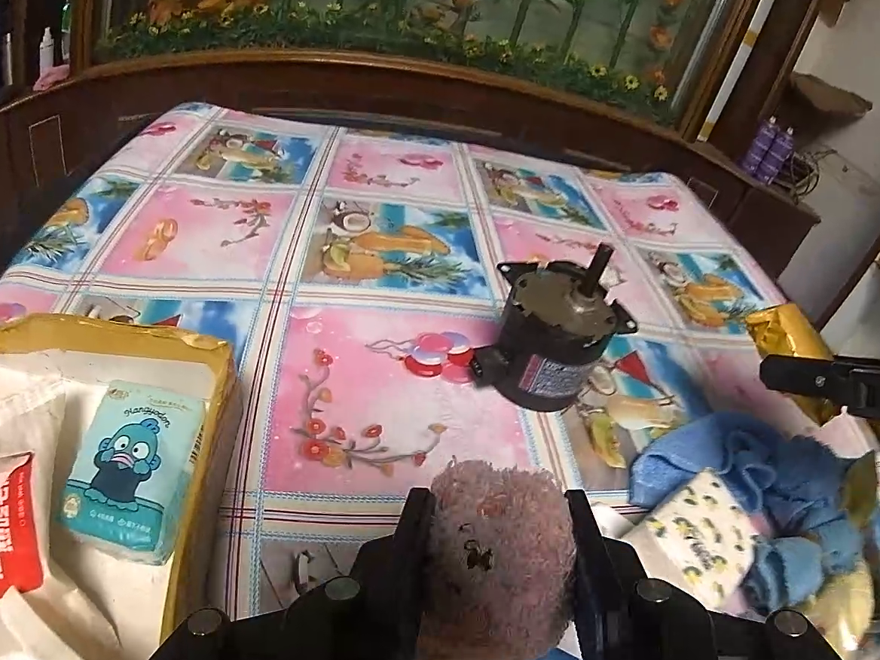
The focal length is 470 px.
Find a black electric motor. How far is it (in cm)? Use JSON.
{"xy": [557, 346], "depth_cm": 22.2}
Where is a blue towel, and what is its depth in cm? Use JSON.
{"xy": [734, 459], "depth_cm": 26.1}
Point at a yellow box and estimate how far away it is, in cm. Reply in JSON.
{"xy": [206, 368], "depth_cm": 17.4}
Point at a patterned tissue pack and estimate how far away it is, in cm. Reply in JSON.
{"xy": [700, 534], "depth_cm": 19.2}
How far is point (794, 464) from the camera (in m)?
0.242
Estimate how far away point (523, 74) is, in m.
1.063
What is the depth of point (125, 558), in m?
0.134
